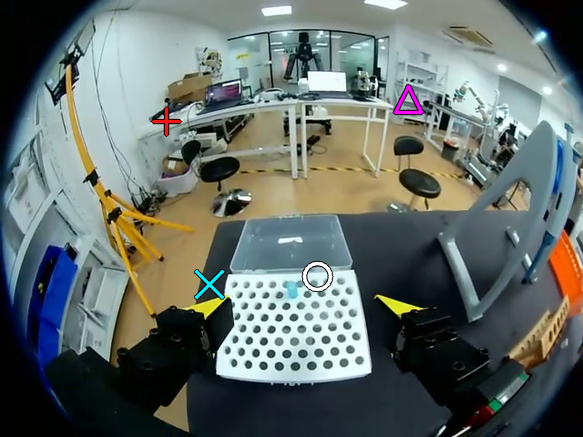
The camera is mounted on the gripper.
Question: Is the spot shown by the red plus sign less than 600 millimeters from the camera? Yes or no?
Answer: No

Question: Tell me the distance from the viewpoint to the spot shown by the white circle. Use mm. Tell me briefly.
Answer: Roughly 185 millimeters from the viewpoint.

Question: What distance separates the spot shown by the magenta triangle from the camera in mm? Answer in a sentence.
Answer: The depth is 3041 millimeters.

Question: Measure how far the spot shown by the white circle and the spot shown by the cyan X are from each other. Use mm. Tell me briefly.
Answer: Around 164 millimeters.

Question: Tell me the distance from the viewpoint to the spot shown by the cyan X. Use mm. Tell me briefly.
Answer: Roughly 248 millimeters.

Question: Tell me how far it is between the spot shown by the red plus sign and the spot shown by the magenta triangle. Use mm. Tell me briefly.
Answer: Just about 4384 millimeters.

